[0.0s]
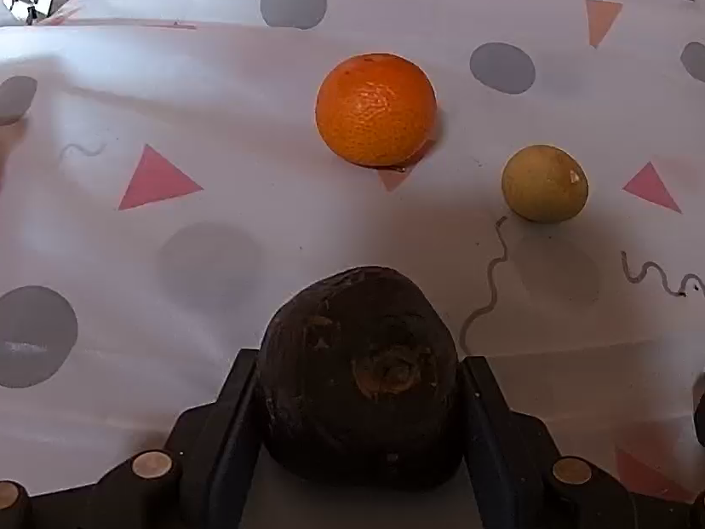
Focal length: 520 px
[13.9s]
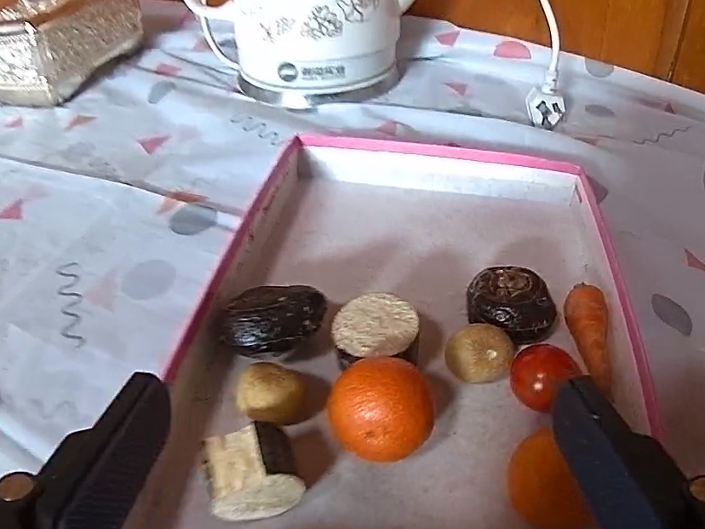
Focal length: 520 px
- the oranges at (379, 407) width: 3.9 centimeters
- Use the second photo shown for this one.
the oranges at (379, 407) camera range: 17.1 centimeters
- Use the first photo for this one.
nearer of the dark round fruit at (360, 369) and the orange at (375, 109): the dark round fruit
